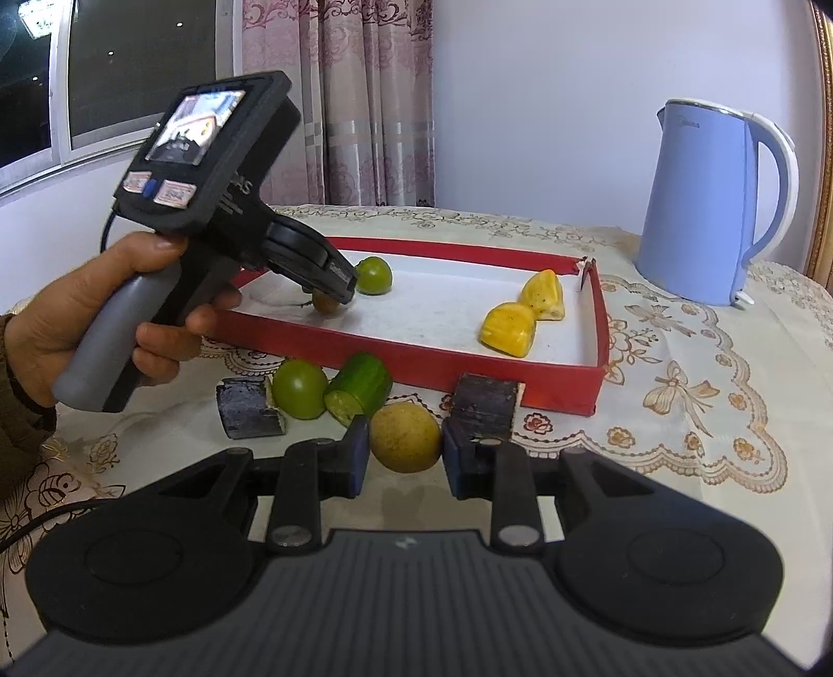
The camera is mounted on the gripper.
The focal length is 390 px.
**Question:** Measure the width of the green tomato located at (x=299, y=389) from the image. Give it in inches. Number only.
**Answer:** 1.2

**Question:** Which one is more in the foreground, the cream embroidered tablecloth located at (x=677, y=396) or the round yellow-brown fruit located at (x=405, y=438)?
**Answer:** round yellow-brown fruit

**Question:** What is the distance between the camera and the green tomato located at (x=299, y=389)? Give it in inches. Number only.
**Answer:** 8.4

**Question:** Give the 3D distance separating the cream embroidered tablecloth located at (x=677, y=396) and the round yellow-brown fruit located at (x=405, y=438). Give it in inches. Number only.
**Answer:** 8.2

